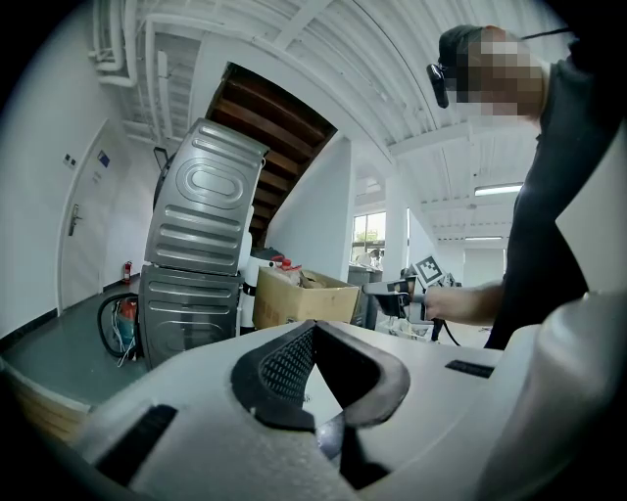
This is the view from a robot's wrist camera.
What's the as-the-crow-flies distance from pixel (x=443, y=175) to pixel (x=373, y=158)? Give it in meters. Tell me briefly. I'd say 1.42 m.
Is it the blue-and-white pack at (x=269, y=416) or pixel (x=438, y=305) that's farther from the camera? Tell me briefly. This image doesn't seem to have a blue-and-white pack in it.
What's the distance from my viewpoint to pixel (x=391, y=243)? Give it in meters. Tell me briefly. Somewhere near 1.76 m.
